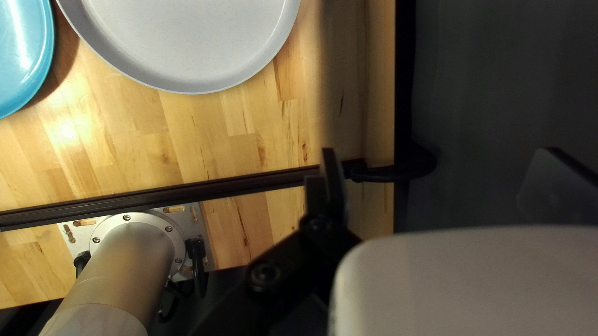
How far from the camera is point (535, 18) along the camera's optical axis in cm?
31.2

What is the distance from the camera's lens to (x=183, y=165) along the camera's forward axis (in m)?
0.434

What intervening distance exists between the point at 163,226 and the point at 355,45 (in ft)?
1.135

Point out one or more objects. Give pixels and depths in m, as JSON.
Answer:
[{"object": "silver metal plate", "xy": [188, 227], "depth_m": 0.470}, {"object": "round grey plate", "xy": [193, 38], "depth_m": 0.372}]

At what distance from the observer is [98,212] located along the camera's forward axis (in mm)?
427

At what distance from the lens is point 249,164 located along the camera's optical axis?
44.6cm

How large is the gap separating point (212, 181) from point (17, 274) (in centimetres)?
30.6

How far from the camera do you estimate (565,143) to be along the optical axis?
1.001 ft

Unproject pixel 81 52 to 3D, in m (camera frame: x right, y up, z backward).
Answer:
(-0.239, 0.127, -0.366)

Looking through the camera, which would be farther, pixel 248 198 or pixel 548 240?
pixel 248 198

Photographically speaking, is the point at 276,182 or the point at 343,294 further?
the point at 276,182

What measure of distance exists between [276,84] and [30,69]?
0.269 metres

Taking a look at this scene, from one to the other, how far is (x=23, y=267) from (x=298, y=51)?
47.7 cm

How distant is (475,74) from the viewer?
0.391m

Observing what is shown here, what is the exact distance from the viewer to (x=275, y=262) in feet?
0.316

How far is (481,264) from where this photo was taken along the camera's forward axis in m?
0.070

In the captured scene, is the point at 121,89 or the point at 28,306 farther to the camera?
the point at 28,306

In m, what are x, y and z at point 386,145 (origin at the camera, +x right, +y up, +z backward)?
(0.122, 0.028, -0.446)
